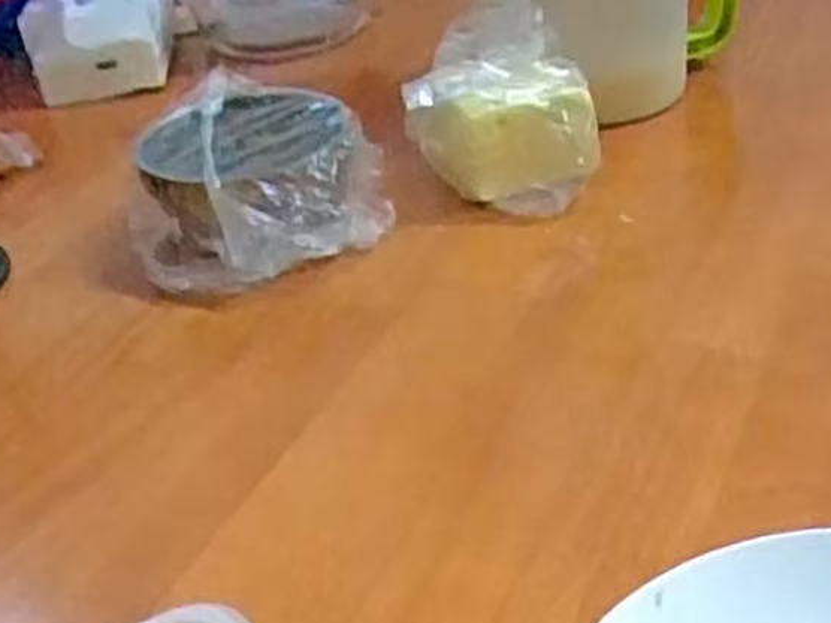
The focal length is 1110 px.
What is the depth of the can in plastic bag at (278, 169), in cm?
61.8
